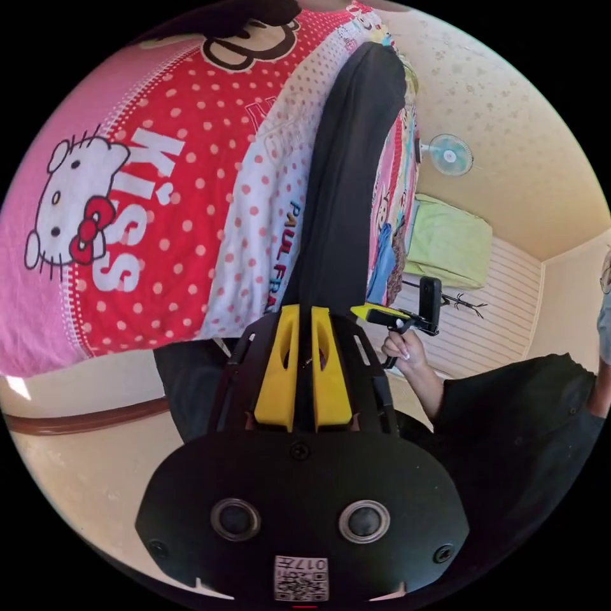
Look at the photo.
> Tell me whether pixel 238,172 is closer to the camera than pixel 469,294. Reply YES or NO.
YES.
> Find the distance between pixel 200,238 and the camera.
0.089 metres.
> Can you tell if pixel 457,277 is closer to the camera than the yellow-brown fruit at 191,299? Reply YES or NO.
Can't see any yellow-brown fruit.
